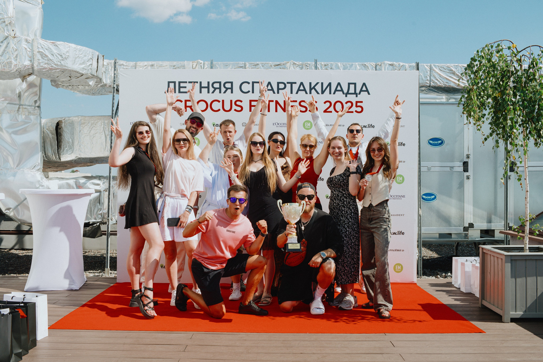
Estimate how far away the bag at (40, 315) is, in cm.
323.0
